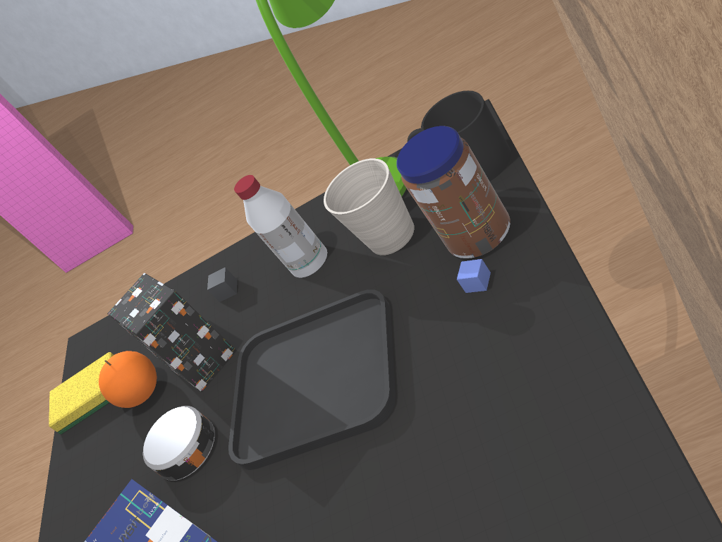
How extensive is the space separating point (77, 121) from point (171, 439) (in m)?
3.921

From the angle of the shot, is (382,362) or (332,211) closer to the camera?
(382,362)

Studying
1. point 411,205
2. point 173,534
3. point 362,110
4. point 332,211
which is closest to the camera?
point 173,534

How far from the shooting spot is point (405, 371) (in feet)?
3.076

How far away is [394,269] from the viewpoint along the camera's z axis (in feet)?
3.460

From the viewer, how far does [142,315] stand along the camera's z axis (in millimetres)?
1031

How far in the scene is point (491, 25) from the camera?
310.5 centimetres

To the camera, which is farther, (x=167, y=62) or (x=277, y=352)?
(x=167, y=62)

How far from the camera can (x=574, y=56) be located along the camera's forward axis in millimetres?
2737

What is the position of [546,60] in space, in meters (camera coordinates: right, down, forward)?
(0.606, -0.686, 2.800)

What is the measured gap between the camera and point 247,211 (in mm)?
1071

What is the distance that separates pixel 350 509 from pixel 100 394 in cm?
46.6

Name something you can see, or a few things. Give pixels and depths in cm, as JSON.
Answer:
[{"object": "sponge", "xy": [77, 397], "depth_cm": 118.0}, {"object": "cup", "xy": [378, 215], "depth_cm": 102.3}]

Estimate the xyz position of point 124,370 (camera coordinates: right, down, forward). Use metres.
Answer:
(-0.302, 0.127, 1.096)

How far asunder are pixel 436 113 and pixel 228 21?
124.40 inches

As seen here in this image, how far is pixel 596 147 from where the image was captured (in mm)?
2418

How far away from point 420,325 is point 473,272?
0.284 feet

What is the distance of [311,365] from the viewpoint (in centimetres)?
101.6
